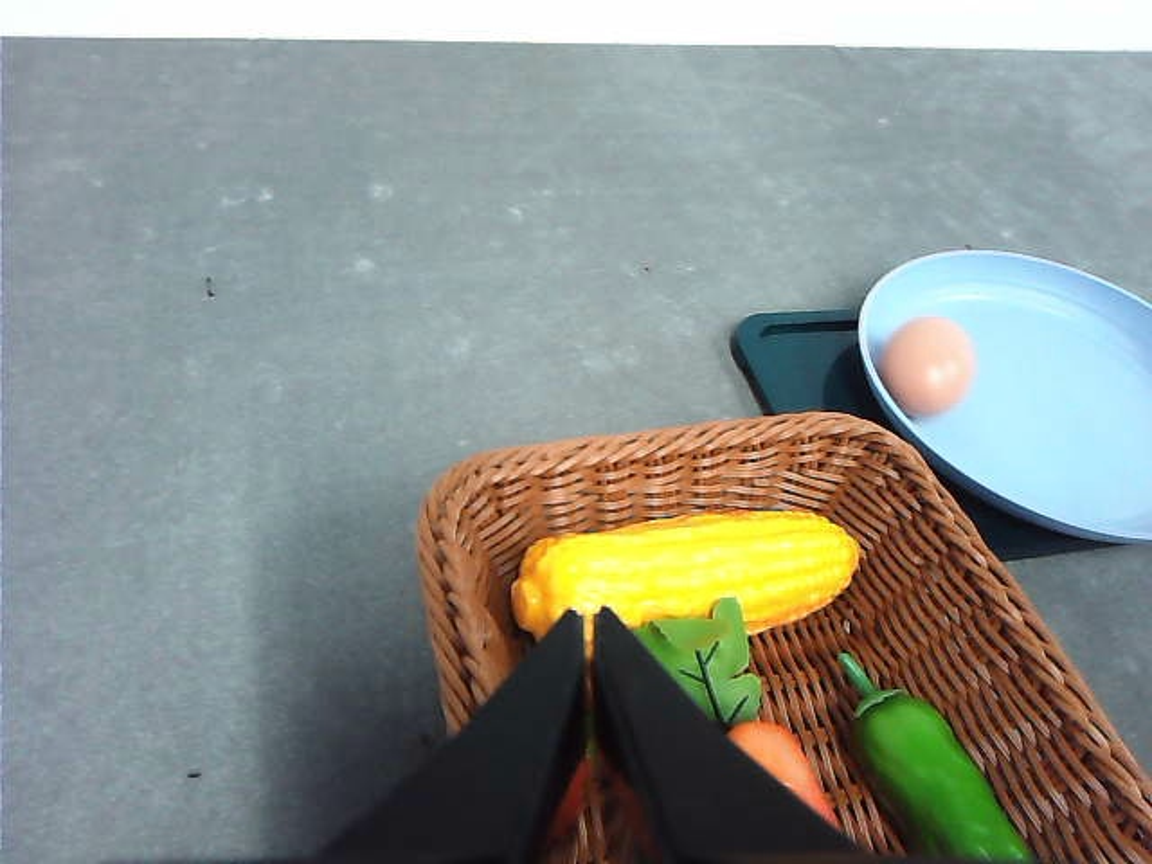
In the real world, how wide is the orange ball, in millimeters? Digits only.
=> 49
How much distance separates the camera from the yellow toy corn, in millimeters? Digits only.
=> 292
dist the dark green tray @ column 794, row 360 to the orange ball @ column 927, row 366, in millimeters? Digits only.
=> 69
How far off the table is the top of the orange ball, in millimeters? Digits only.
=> 41
